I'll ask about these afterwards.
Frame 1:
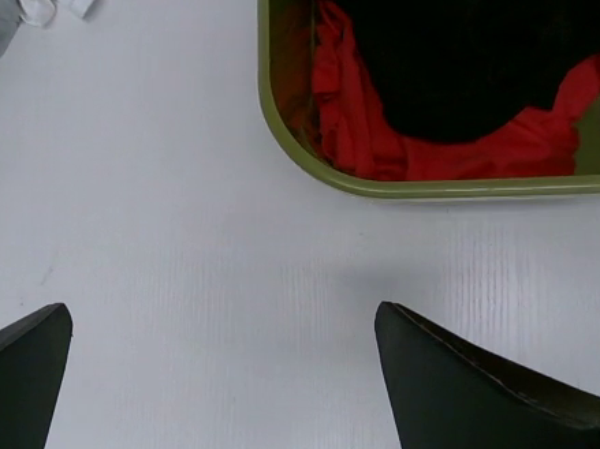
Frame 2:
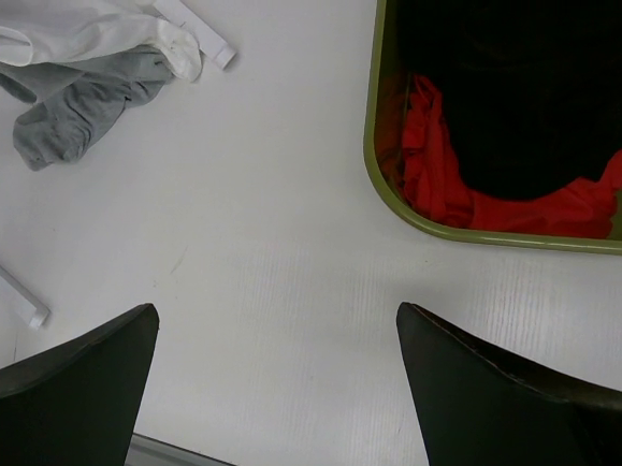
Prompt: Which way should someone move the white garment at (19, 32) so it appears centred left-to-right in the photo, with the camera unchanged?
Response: right

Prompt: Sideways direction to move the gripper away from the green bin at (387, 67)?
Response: left

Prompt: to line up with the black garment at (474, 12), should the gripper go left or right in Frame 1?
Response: right

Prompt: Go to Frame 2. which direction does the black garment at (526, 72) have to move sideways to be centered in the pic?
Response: left

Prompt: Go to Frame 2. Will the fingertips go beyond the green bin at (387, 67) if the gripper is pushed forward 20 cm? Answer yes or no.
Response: No.

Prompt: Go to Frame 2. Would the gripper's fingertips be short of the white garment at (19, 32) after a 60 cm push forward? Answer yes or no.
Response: No.

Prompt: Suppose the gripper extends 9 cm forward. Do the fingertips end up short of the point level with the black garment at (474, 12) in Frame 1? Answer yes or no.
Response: Yes.

